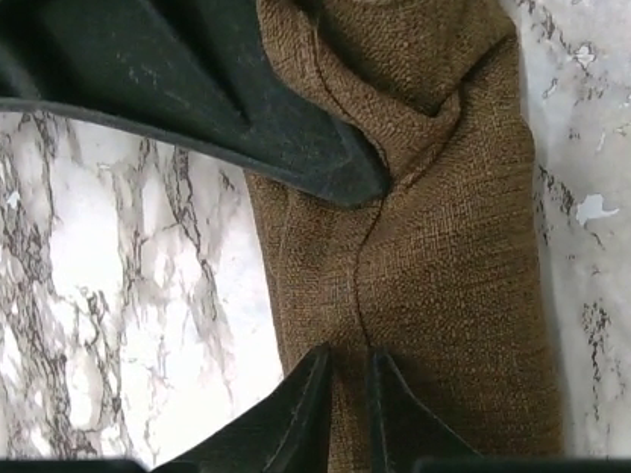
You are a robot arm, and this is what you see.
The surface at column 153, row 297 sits 0.22 m from the camera.
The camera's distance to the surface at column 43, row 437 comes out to 0.28 m.
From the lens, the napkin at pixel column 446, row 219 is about 0.14 m away.
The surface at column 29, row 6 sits 0.14 m from the camera.
